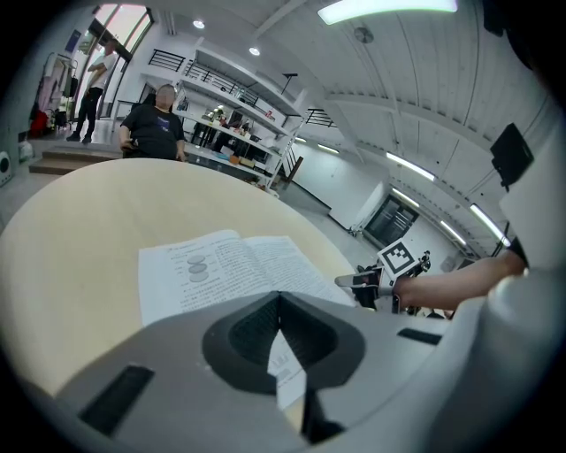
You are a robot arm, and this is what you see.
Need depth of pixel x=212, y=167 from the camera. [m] 2.239 m
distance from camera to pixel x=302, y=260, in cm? 32.8 cm
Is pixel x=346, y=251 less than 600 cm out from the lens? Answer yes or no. yes
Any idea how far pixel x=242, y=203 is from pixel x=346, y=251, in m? 3.594 m
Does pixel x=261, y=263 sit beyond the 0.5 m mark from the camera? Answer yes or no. no
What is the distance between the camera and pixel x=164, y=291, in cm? 12.9 cm
